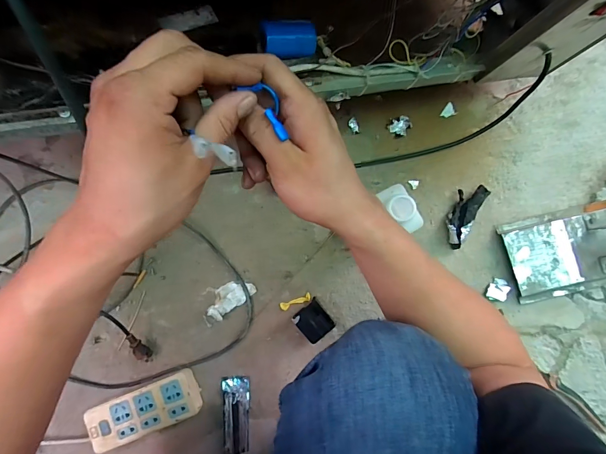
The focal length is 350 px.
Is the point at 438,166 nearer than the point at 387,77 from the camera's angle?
No

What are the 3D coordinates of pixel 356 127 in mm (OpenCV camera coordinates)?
(104, -192, 678)

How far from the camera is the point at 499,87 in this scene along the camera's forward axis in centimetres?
68.9

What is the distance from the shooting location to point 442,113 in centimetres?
68.9

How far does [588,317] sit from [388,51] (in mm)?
585

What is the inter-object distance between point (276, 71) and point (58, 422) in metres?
0.711

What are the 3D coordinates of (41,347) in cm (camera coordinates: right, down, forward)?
(-16.1, 7.4, 21.6)

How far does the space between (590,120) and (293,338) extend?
71.1cm

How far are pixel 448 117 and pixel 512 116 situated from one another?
0.121m

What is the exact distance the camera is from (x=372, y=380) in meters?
0.238

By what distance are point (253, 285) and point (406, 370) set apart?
44.3cm

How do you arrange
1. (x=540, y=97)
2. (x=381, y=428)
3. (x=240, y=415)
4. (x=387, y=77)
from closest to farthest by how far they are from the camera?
(x=381, y=428), (x=387, y=77), (x=240, y=415), (x=540, y=97)

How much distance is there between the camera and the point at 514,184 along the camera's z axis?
0.670 meters

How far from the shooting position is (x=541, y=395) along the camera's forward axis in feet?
0.823

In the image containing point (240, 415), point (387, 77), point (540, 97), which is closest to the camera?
point (387, 77)

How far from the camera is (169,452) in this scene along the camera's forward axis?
623 millimetres

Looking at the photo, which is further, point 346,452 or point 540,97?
point 540,97

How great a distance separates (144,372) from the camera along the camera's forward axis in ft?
2.076

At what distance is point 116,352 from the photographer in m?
0.636

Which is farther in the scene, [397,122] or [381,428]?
[397,122]

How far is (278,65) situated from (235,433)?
23.85 inches

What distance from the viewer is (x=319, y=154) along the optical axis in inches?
9.56

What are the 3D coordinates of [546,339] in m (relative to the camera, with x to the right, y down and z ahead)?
(0.437, 0.203, 0.632)
